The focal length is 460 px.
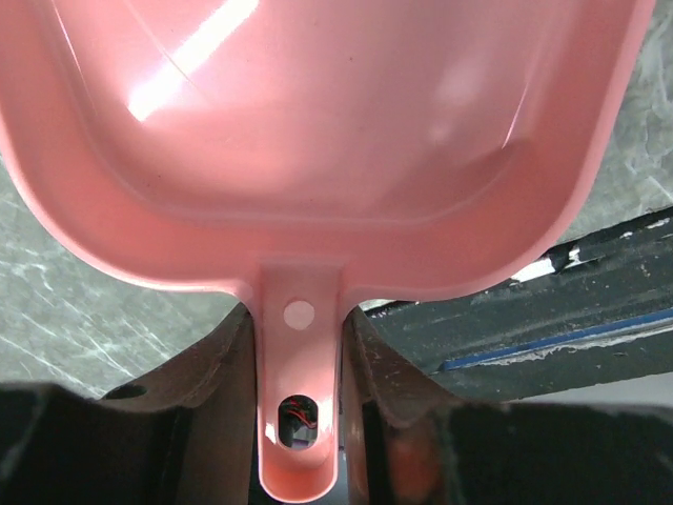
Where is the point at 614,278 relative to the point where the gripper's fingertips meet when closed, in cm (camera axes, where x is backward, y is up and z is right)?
(-4.2, 0.8, 12.6)

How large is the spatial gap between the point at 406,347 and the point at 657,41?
175 mm

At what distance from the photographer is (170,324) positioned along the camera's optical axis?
26.0 centimetres

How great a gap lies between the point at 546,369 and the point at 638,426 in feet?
0.78

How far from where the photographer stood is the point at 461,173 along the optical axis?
0.14m

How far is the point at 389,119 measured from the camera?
0.13 m

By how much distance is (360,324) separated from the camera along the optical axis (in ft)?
0.39

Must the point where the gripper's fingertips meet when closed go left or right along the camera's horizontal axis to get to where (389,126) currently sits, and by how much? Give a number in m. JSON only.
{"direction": "right", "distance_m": 0.026}

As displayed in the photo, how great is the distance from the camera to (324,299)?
0.414 feet

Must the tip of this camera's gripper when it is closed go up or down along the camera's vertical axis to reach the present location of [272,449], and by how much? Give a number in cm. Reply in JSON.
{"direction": "down", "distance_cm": 4.3}

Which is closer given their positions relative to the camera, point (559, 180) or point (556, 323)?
point (559, 180)

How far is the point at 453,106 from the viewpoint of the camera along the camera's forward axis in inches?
5.16

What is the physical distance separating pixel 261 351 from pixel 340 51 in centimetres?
8.6

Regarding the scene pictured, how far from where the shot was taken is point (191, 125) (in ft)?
0.45

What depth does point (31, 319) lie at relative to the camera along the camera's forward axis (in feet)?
0.89

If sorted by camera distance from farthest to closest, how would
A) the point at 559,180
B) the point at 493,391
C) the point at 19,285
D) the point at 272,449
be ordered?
the point at 493,391
the point at 19,285
the point at 272,449
the point at 559,180

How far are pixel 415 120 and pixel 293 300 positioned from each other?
0.06m

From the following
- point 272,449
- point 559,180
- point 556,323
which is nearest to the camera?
point 559,180

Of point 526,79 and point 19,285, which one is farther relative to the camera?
point 19,285

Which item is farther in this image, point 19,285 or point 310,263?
point 19,285

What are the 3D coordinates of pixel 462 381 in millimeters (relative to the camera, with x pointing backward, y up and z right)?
(-267, -75, 74)

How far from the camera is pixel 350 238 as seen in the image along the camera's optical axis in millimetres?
142

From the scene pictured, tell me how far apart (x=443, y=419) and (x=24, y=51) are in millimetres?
127

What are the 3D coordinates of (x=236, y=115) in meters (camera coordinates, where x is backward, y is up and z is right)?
(-0.135, 0.041, -0.030)

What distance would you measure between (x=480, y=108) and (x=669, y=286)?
5.01 inches

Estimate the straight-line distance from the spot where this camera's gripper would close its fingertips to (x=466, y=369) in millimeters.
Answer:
145

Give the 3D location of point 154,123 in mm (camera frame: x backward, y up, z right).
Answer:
(-136, 39, -55)
